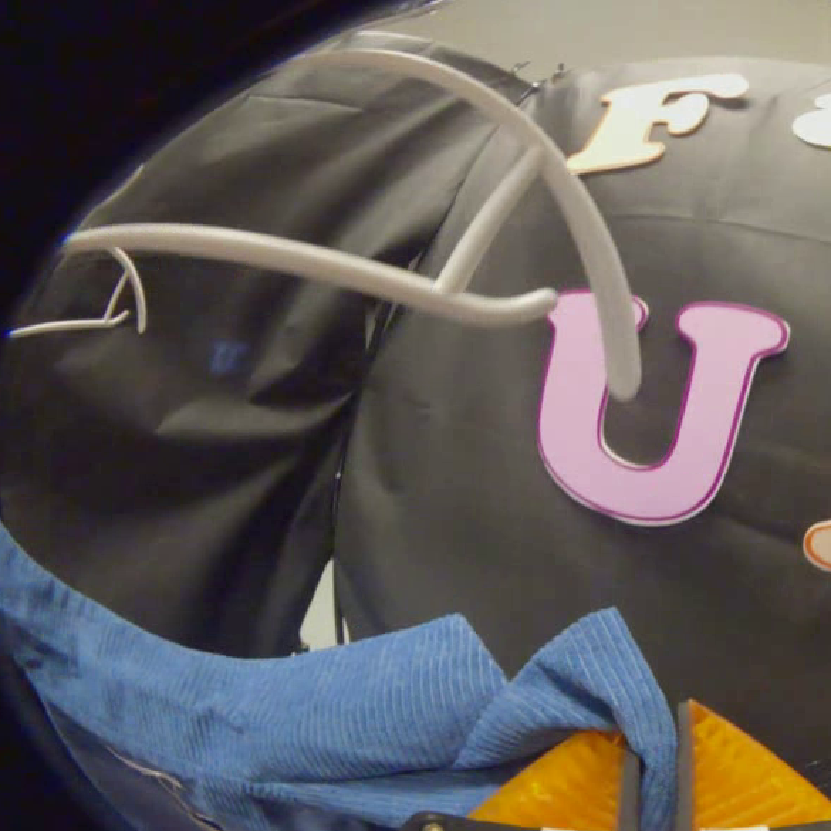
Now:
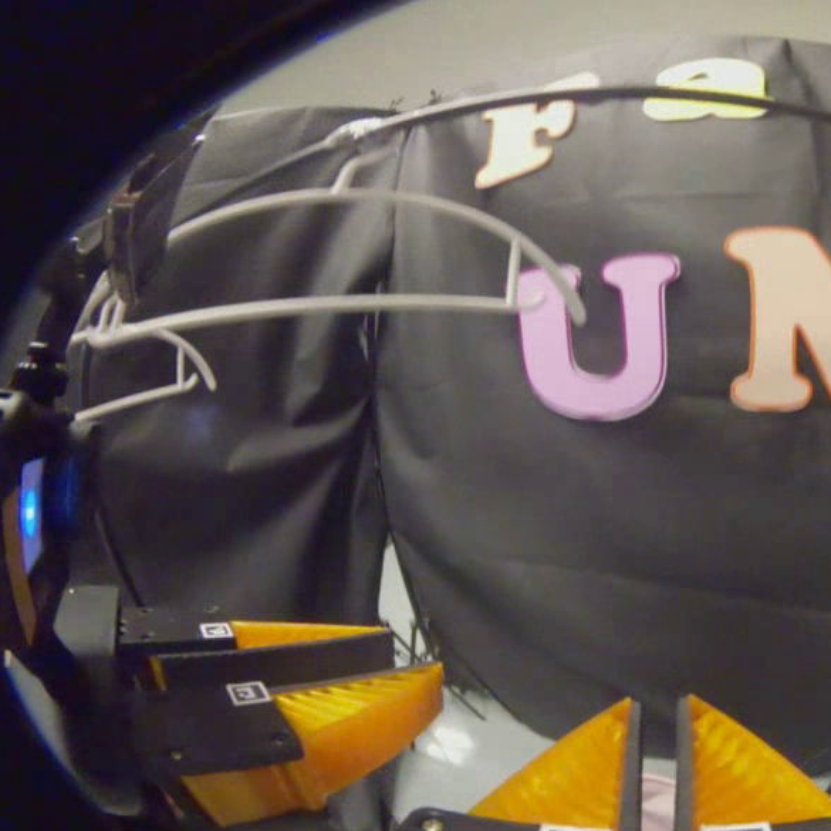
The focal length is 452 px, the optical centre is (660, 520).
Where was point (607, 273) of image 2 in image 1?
[685, 320]
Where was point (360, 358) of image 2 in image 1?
[358, 346]
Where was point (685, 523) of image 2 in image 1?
[679, 681]
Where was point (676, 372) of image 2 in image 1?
[737, 485]
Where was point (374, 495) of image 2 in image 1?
[323, 511]
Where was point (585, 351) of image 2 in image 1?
[623, 419]
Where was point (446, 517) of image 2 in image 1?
[391, 570]
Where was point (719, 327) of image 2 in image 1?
[814, 438]
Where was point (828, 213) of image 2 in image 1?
out of view
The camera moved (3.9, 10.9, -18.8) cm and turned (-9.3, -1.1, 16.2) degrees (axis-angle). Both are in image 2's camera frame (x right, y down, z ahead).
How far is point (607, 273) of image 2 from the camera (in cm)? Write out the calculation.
In image 1: (685, 320)
Lens distortion: too large to triangulate
Depth ~ 58.0 cm
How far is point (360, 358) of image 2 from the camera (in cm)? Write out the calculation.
In image 1: (358, 346)
Lens distortion: too large to triangulate
Depth ~ 74.3 cm
